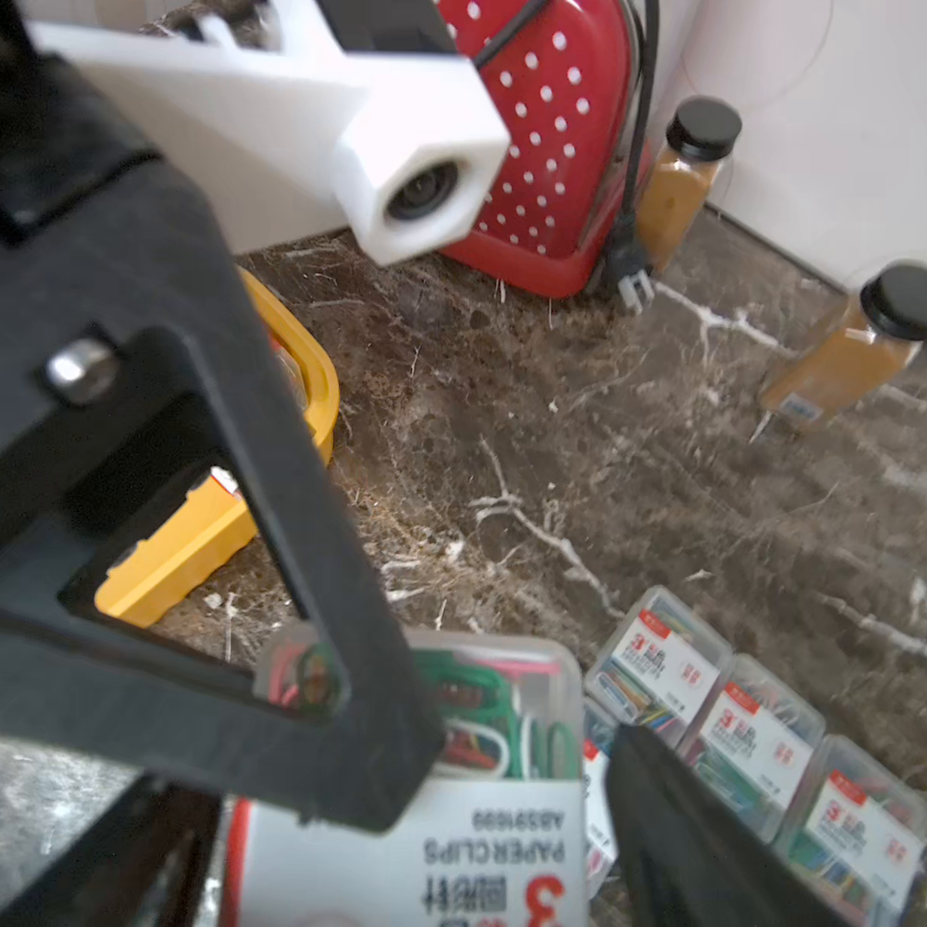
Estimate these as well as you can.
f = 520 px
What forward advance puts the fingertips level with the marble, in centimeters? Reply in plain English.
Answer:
Something like 21.3 cm.
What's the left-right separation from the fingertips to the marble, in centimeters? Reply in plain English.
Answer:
I'd say 32.4 cm to the right.
